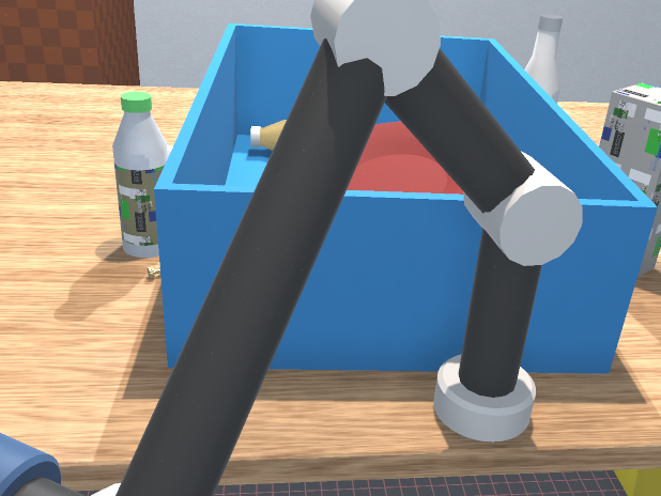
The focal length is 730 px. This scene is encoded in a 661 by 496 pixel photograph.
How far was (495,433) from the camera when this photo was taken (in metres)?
0.568

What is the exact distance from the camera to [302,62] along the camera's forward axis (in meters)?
1.108

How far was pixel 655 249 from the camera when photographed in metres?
0.824

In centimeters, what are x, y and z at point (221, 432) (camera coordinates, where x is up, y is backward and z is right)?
(-9.6, -38.2, -5.6)

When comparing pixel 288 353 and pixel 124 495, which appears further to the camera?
pixel 288 353

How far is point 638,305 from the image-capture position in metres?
0.771

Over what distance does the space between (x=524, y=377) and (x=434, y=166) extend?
0.252m

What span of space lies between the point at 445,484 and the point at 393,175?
1.254 m

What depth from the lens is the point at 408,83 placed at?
0.420m

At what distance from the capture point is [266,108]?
1.141 meters

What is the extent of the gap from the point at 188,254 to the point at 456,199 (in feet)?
0.714

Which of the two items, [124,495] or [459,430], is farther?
[459,430]

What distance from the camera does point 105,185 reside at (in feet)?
3.193

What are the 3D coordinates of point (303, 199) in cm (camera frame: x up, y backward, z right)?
(2.6, -39.5, -1.5)

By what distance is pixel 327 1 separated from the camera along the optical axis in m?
0.425

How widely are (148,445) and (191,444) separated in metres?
0.024

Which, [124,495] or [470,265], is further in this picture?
[470,265]
